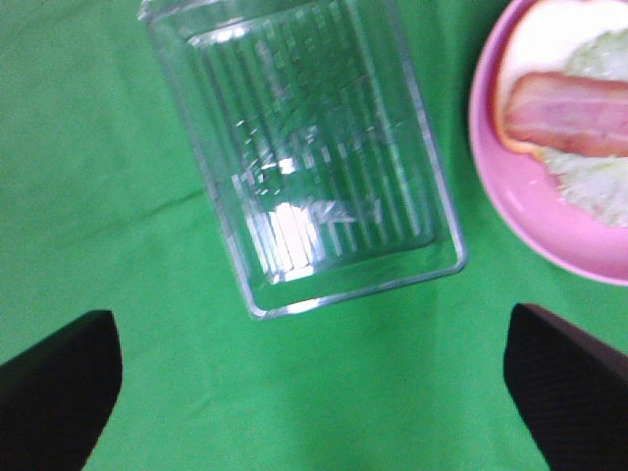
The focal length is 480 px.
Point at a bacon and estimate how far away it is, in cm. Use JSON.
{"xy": [567, 113], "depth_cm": 28.0}
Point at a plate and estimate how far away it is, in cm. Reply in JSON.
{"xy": [559, 231], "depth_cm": 31.0}
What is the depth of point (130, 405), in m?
0.356
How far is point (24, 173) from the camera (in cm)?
32.6
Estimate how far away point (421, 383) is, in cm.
34.7
